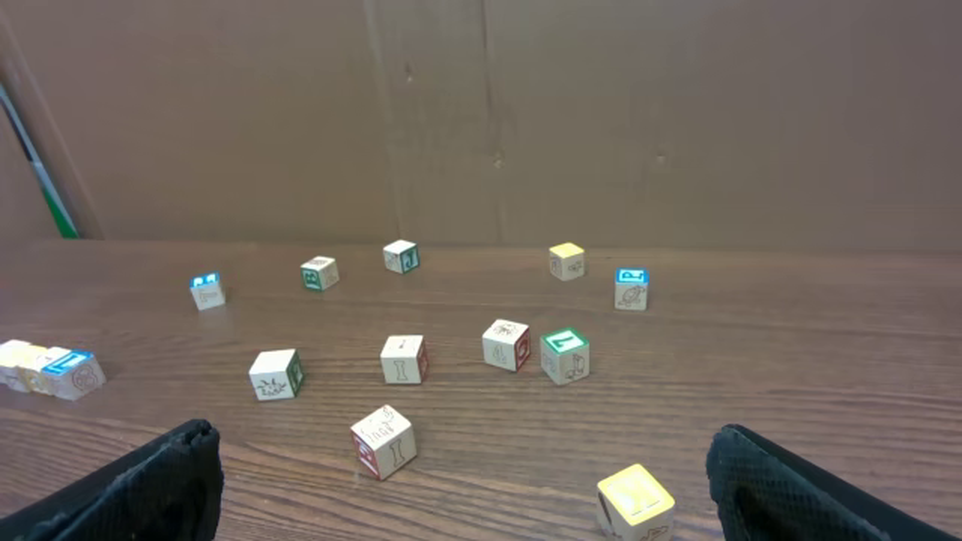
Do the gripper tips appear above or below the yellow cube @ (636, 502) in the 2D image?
The gripper tips appear above the yellow cube @ (636, 502) in the 2D image.

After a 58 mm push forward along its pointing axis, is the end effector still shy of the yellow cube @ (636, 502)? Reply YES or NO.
YES.

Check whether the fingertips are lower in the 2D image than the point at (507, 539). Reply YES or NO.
NO.

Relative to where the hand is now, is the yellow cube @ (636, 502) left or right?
Should be right.

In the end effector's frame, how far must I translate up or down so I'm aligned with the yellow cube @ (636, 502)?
It's 144 mm down in the gripper's frame.

